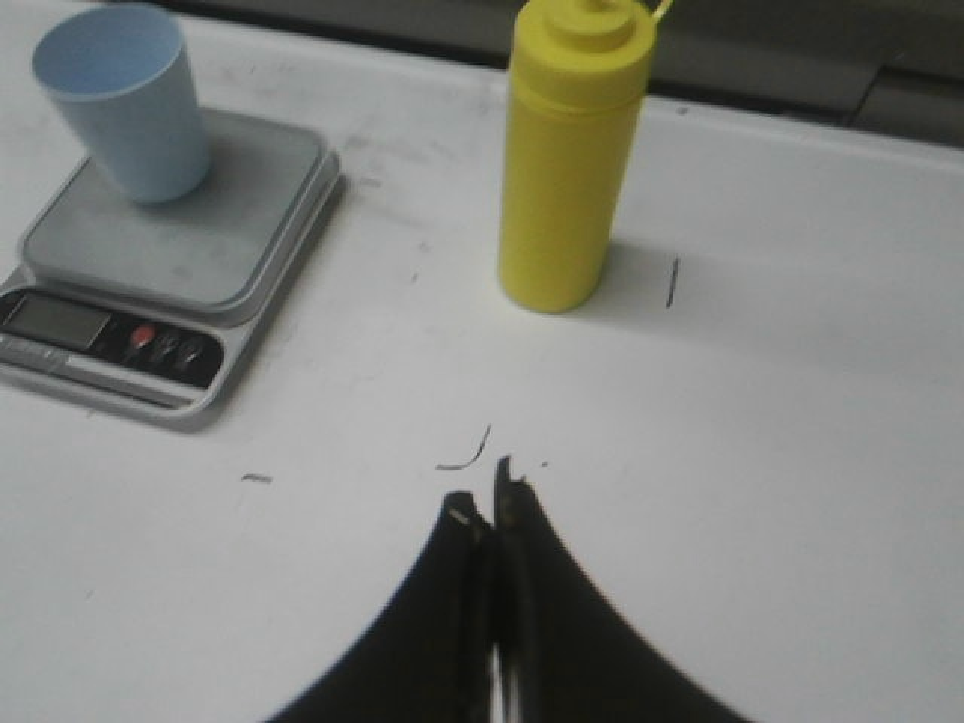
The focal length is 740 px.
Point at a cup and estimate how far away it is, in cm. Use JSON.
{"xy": [128, 98], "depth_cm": 36.3}
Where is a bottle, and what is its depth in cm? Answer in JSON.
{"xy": [571, 151], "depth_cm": 33.2}
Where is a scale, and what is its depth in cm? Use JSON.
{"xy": [167, 271], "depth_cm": 40.8}
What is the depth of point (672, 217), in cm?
48.7
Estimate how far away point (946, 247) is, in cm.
47.5
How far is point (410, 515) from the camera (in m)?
0.37
